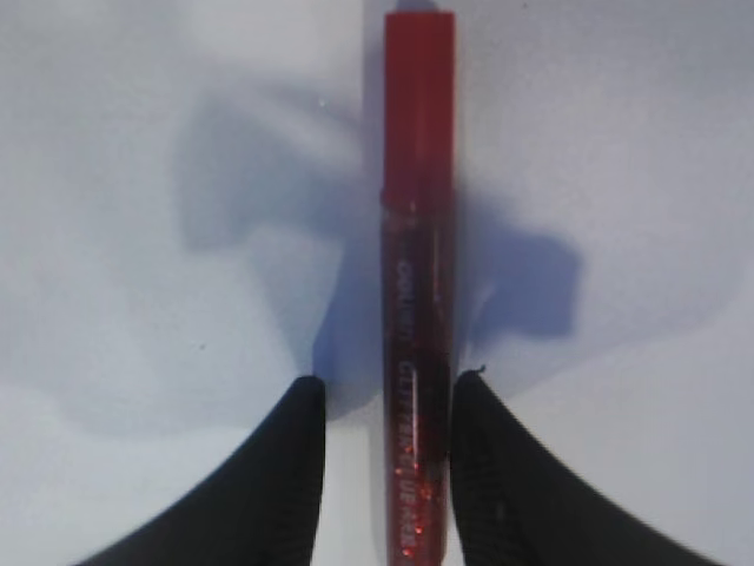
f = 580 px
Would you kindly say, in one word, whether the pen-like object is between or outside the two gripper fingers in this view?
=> Between
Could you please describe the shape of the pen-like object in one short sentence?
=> It is long, narrow and straight.
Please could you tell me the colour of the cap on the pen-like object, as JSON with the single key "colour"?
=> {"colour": "red"}
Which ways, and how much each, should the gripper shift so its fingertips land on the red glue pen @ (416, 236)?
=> 0.005 m to the right / 0.041 m up / 0.004 m back
